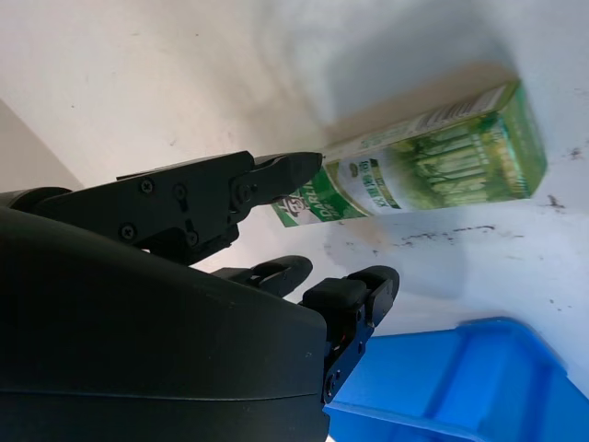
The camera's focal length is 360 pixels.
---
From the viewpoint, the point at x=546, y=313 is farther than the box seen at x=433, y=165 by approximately 63 millimeters.
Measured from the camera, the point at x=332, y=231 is 273 millimeters away.
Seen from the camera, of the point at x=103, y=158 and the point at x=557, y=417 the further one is the point at x=103, y=158.
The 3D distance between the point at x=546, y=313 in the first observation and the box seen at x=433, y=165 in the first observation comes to 132 millimeters.
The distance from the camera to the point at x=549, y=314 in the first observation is 205 millimeters.
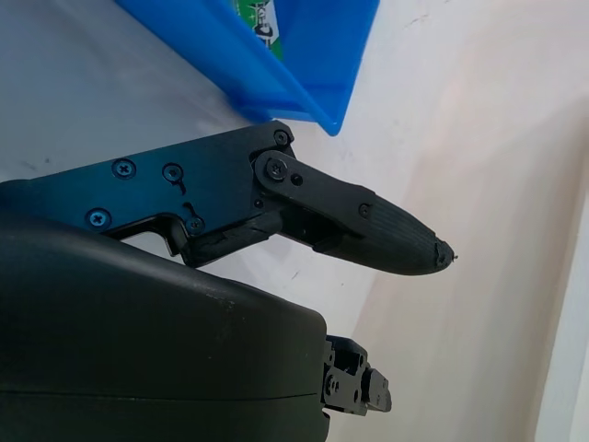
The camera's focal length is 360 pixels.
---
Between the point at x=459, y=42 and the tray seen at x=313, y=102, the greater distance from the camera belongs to the point at x=459, y=42.
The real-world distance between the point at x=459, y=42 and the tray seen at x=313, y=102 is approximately 517 millimeters.
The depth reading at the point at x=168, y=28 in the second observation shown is 195 millimeters.
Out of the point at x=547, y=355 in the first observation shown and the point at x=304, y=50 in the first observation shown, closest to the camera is the point at x=304, y=50 in the first observation shown.
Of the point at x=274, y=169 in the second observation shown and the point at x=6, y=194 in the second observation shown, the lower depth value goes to the point at x=6, y=194 in the second observation shown.
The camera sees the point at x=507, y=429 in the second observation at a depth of 585 millimeters.
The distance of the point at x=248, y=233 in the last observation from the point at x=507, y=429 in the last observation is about 695 millimeters.
